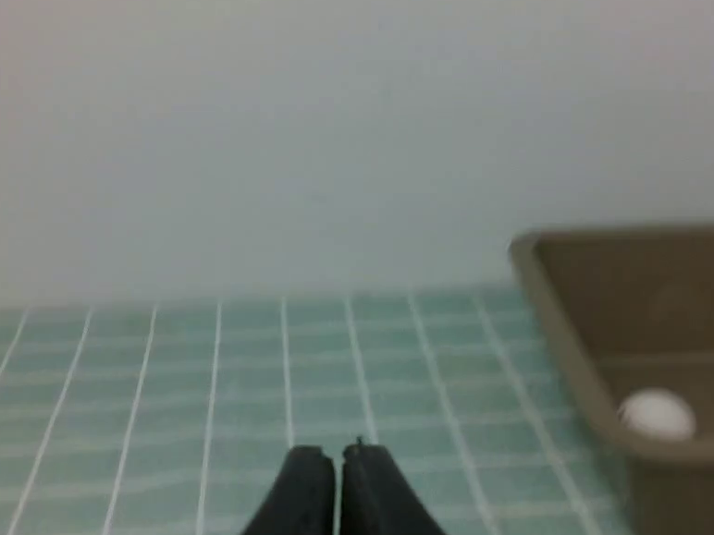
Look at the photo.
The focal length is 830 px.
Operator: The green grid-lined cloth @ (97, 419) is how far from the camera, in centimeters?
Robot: 49.6 cm
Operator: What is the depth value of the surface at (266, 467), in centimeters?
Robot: 45.1 cm
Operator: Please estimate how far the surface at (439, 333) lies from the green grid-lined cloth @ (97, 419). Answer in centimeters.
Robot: 23.6 cm
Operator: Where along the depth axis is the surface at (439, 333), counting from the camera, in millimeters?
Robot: 583 mm
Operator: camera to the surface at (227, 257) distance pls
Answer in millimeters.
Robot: 617 mm
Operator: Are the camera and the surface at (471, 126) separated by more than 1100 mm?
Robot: no
